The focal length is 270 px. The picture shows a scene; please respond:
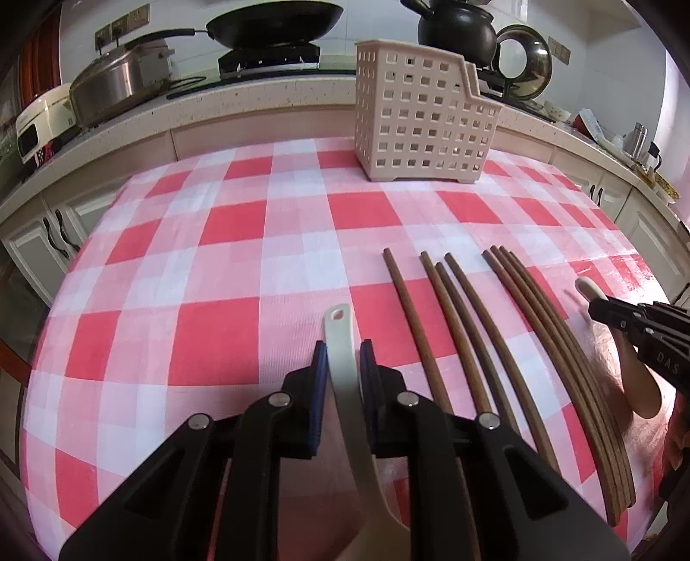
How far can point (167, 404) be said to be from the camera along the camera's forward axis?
11.0 cm

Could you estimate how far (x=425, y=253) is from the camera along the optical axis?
0.609ft

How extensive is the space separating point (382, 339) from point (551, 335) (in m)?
0.124

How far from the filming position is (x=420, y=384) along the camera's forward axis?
0.416ft

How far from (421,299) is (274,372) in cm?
9.9

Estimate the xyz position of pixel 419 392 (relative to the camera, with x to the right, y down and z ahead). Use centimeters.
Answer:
(3.8, 5.5, 12.4)

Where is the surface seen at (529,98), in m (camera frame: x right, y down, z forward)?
(0.601, -0.603, 0.542)

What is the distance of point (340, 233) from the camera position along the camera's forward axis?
203 millimetres

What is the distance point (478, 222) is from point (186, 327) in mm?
254

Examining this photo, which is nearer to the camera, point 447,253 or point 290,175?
point 447,253

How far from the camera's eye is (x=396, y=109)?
0.201 m

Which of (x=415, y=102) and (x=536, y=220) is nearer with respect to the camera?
(x=415, y=102)

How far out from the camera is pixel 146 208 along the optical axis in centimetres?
23.3

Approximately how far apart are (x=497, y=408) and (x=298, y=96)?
0.381m

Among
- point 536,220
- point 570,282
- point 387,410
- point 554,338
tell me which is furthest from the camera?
point 536,220

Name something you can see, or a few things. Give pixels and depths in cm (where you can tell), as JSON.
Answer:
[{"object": "cream spoon", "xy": [345, 379]}, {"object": "checked bench", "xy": [215, 259], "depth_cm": 18.1}]

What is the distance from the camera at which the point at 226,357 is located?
0.435 feet

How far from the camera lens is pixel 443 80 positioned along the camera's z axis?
17.8cm
